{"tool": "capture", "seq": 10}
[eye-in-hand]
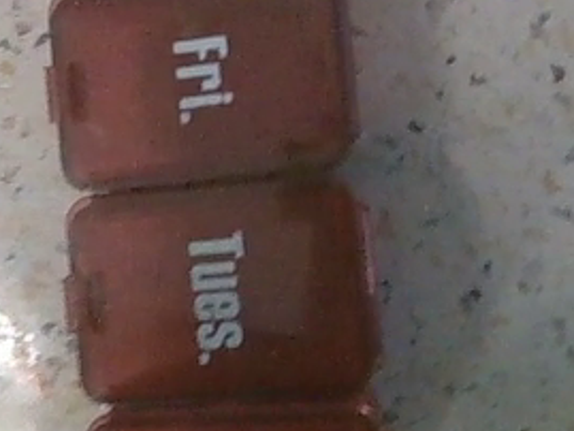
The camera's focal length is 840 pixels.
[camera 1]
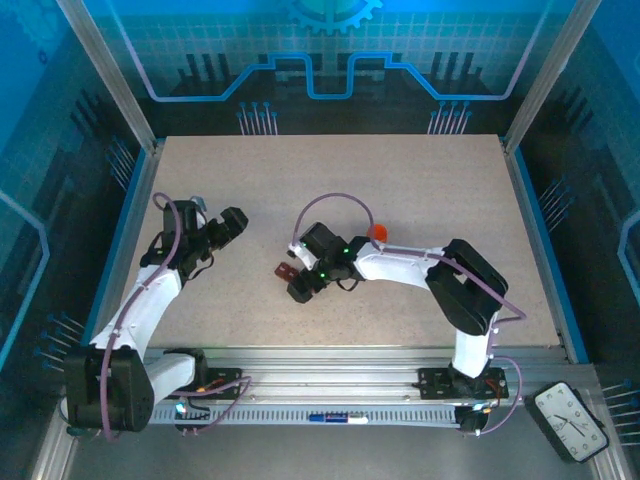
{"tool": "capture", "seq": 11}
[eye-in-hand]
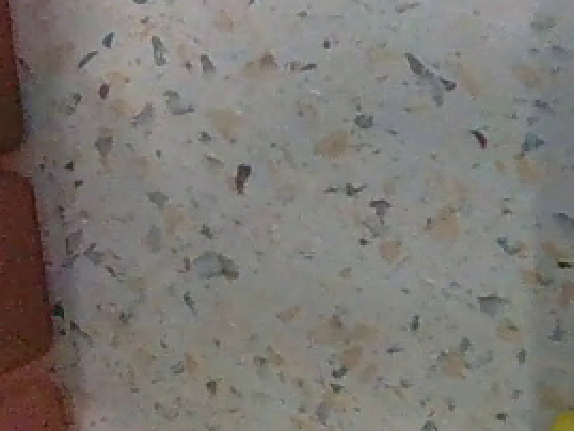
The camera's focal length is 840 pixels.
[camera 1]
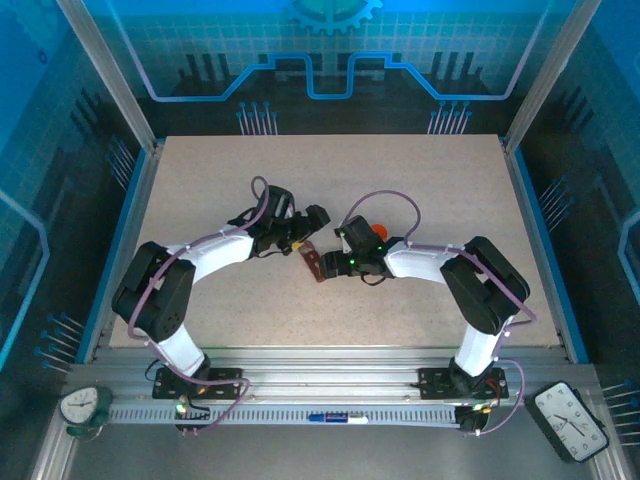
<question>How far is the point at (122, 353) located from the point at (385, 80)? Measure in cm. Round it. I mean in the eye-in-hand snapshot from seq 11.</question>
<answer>5 cm.</answer>
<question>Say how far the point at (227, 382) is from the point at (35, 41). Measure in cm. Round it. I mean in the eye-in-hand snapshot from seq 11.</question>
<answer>5 cm.</answer>
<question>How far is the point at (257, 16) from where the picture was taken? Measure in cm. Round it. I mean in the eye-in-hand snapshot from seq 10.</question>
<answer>11 cm.</answer>
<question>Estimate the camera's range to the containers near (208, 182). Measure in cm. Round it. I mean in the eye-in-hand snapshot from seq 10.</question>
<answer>11 cm.</answer>
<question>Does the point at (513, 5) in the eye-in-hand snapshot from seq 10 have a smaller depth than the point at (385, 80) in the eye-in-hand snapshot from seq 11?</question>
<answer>No.</answer>
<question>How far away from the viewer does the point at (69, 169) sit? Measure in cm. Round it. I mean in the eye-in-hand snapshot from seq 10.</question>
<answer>11 cm.</answer>
